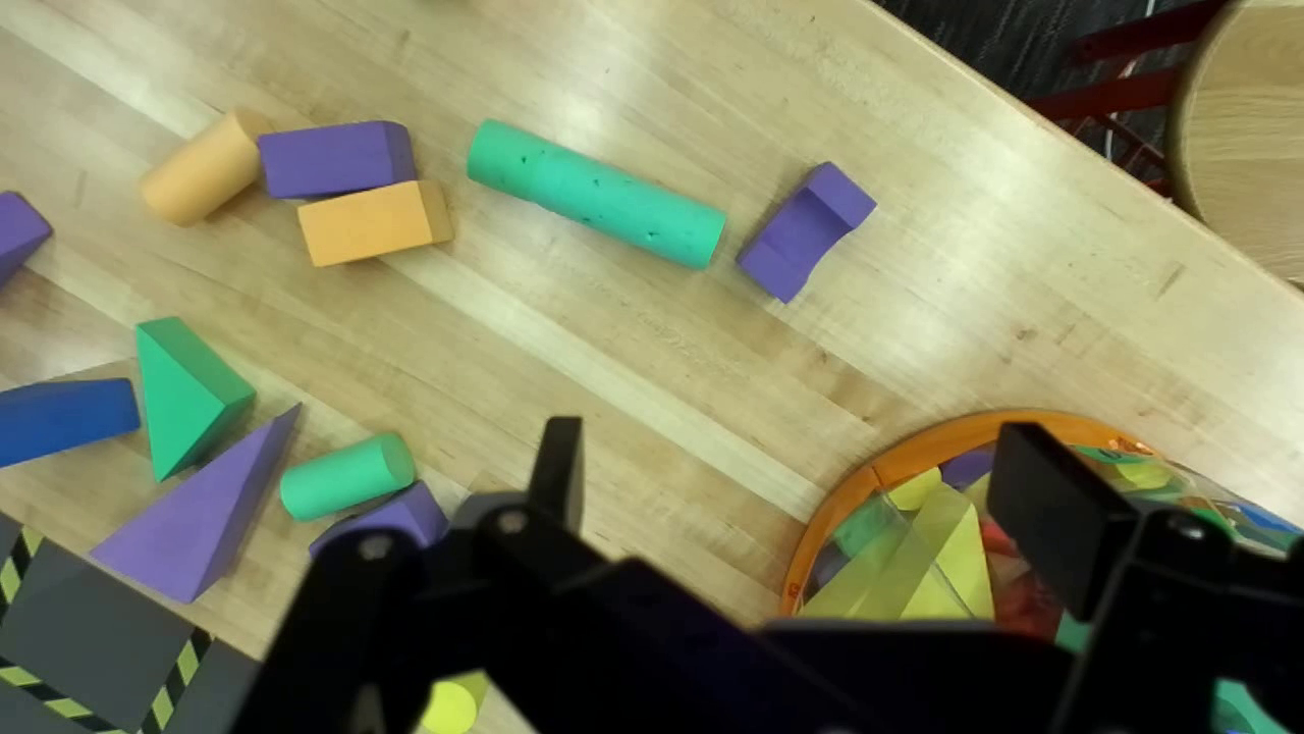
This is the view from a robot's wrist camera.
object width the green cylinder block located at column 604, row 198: 4 centimeters
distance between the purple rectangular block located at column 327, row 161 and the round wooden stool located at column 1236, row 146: 89 centimeters
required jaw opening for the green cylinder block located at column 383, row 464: 4 centimeters
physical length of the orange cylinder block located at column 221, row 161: 9 centimeters
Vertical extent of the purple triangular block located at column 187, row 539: 4 centimeters
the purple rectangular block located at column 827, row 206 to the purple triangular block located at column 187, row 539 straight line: 45 centimeters
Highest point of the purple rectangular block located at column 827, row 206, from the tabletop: 3 centimeters
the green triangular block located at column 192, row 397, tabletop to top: 4 centimeters
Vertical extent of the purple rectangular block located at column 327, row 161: 3 centimeters
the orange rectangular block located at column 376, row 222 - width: 4 centimeters
